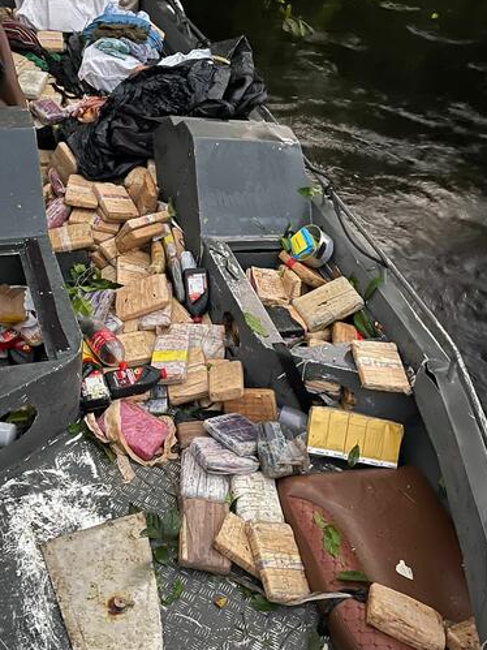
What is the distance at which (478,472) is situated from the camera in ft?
8.94

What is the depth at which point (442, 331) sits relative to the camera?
3153 mm

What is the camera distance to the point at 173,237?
3894mm

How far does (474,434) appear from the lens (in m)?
2.80

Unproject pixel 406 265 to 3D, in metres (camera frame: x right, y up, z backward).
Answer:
(1.38, 0.51, -6.56)

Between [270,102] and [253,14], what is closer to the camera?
[270,102]

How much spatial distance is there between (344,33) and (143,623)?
9.18 m

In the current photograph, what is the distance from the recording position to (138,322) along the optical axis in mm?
3530

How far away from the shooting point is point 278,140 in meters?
3.98

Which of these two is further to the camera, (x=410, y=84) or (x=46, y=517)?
(x=410, y=84)

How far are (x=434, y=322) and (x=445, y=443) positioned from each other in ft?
1.92

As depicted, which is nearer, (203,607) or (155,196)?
(203,607)

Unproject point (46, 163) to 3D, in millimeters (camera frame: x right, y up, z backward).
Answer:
(-1171, 958, -4480)

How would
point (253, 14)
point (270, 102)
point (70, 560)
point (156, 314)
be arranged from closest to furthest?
1. point (70, 560)
2. point (156, 314)
3. point (270, 102)
4. point (253, 14)

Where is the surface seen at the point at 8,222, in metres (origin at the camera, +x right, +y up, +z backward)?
(-1.03, 0.45, -3.32)

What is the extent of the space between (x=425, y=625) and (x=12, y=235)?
2221mm

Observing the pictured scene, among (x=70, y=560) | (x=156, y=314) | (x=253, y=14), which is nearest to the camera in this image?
(x=70, y=560)

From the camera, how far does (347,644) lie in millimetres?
2573

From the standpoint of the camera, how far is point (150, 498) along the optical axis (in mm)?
3001

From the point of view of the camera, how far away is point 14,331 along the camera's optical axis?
3205 millimetres

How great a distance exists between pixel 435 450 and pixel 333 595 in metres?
0.68

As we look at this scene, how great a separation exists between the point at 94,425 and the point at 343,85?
6925 mm

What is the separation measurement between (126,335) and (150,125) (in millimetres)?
1509
